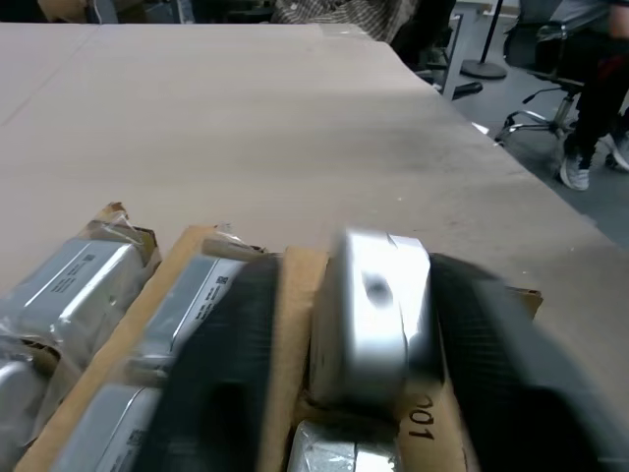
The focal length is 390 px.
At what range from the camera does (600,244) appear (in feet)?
0.724

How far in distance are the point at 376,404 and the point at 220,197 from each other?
6.98 inches

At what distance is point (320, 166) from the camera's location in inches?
10.73

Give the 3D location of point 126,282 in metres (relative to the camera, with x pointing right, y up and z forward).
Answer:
(-0.065, -0.015, 0.135)

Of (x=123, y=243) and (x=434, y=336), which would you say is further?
(x=123, y=243)

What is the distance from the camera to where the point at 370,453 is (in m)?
0.083

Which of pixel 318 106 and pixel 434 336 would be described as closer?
pixel 434 336

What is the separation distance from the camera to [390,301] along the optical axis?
0.297ft

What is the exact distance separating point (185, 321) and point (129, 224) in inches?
2.40

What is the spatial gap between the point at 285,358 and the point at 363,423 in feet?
0.097

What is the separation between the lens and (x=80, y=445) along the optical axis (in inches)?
3.37

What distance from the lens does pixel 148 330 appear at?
0.357 feet

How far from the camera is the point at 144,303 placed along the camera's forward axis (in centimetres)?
12.1

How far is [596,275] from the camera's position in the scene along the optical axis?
0.200 metres

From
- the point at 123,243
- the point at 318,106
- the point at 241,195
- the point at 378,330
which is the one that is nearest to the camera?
the point at 378,330

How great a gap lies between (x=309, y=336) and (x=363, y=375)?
0.037m

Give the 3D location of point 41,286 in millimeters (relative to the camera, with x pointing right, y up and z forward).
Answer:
(-85, -15, 121)

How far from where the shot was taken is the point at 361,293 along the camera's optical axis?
0.298ft

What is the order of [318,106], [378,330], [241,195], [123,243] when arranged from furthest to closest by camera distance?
[318,106] > [241,195] > [123,243] > [378,330]

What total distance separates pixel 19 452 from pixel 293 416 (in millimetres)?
70

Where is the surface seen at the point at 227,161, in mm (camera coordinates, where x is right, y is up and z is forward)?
(-60, 54, 270)

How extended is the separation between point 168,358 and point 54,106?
0.329 metres

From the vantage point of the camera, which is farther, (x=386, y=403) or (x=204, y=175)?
(x=204, y=175)
